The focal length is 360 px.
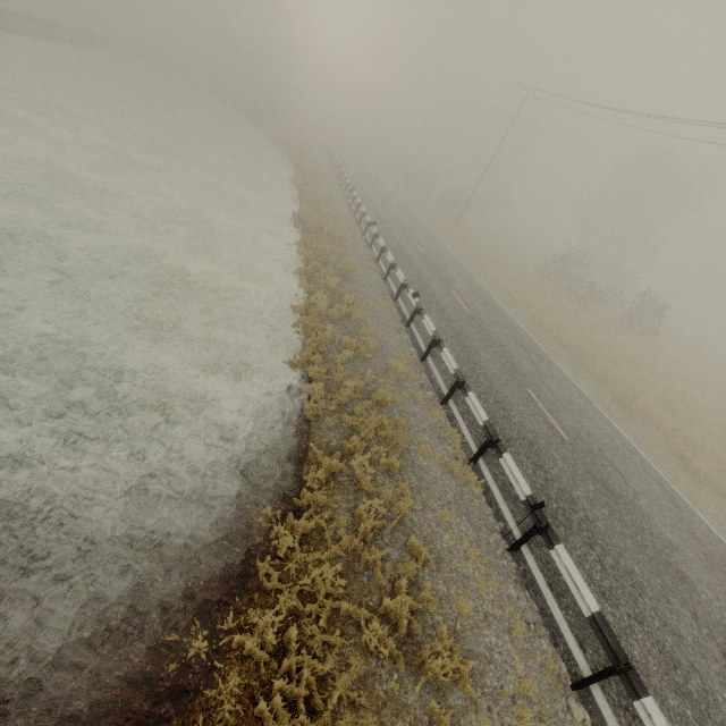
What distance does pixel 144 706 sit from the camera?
385 cm

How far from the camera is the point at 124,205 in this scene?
45.7 feet

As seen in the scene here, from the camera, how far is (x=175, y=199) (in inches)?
645

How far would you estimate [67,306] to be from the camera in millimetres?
8484

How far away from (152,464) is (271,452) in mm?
2022

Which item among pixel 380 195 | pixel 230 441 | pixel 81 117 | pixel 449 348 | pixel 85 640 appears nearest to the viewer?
pixel 85 640

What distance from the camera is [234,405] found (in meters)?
7.85

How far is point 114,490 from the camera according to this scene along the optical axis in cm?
557

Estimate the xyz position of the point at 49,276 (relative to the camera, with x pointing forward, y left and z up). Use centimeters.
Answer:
(911, 787, 218)

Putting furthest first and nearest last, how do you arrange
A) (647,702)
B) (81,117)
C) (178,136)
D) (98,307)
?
1. (178,136)
2. (81,117)
3. (98,307)
4. (647,702)

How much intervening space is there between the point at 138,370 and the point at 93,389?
95cm

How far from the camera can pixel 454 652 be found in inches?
197

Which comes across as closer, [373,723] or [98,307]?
[373,723]

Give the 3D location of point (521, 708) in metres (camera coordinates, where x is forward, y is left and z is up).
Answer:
(4.79, -2.09, -4.56)

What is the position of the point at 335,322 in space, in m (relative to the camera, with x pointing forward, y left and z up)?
(11.62, 0.89, 1.29)

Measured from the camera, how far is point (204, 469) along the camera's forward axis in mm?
6383

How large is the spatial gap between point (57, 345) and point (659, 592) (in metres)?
13.1

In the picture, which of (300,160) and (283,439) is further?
(300,160)

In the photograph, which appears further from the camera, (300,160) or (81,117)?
(300,160)

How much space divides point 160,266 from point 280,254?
5425 millimetres
